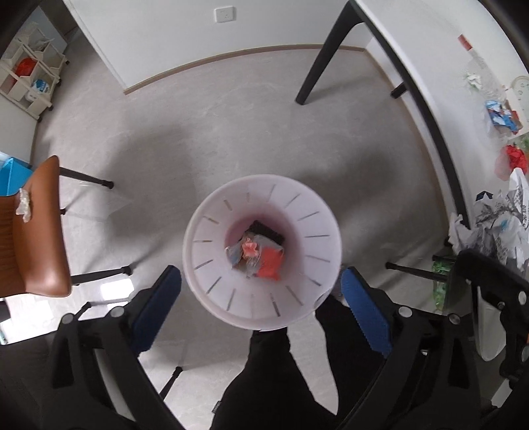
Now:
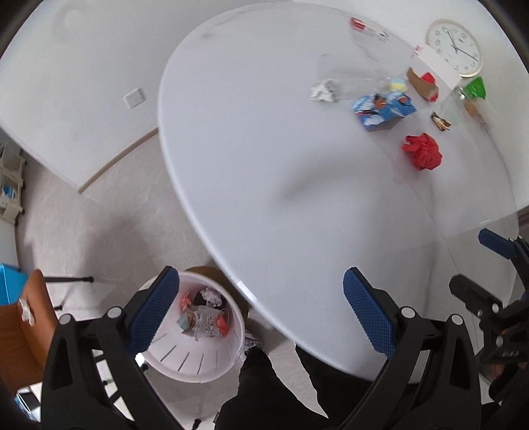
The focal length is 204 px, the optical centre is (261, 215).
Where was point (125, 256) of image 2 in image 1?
[161, 167]
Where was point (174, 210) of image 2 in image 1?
[233, 134]
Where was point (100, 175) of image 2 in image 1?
[155, 81]
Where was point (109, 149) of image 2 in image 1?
[175, 57]
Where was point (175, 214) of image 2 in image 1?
[233, 138]
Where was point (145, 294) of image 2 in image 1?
on the gripper
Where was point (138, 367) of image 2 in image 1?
on the gripper
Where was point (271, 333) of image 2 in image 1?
hidden
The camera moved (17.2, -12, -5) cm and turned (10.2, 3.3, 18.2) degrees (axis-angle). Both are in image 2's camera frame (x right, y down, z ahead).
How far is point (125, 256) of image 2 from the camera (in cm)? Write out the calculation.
Match in image 1: (161, 167)
Lens distortion: too large to triangulate
Depth by eye ≈ 84.7 cm
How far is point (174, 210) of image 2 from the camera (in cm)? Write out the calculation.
Match in image 1: (233, 134)
Lens distortion: too large to triangulate
Depth by eye ≈ 93.7 cm
